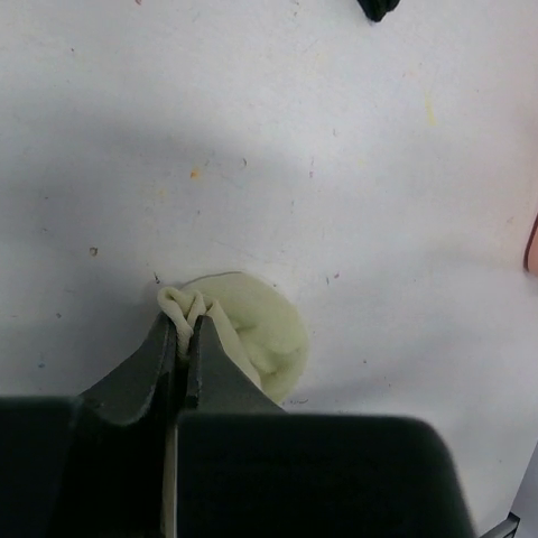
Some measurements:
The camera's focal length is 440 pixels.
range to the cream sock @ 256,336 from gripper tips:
1.4 in.
